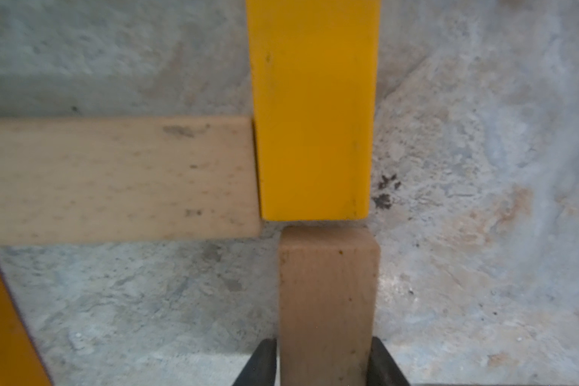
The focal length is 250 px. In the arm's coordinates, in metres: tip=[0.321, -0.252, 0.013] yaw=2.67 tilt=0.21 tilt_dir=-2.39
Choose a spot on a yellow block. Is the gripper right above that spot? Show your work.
Yellow block: pixel (312, 6)
Where the gripper would land: (321, 345)
Gap right in the picture ≈ -0.003 m
Gap up in the picture ≈ 0.097 m
Picture right, in the arm's axes = (cos(yaw), sin(yaw)) = (cos(2.67), sin(2.67)) = (-0.891, 0.454)
Picture up, in the arm's axes = (-sin(yaw), cos(yaw)) = (-0.454, -0.891)
Move = gap right × picture right + gap up × picture up = -0.003 × (-0.891, 0.454) + 0.097 × (-0.454, -0.891) = (-0.041, -0.088) m
Target = tip + move = (0.321, -0.252) + (-0.041, -0.088) = (0.280, -0.340) m
Length of the move = √((-0.041)² + (-0.088)²) = 0.097 m
Lined up (within 0.02 m)? 0.097 ≥ 0.02, so no
